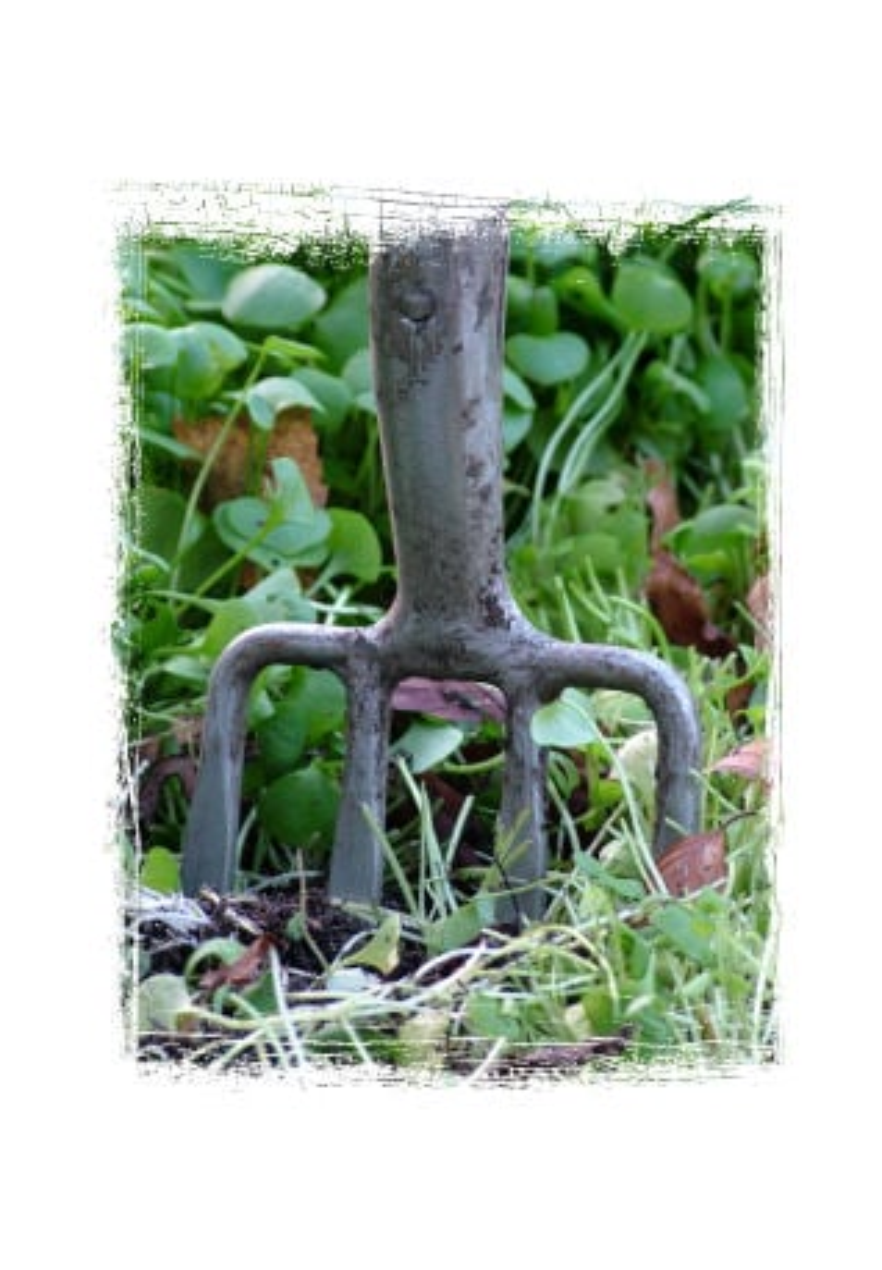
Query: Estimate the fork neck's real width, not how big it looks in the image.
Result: around 4.0 cm
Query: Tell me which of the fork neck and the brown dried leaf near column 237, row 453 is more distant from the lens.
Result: the brown dried leaf
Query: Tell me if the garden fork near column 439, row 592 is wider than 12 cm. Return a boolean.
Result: true
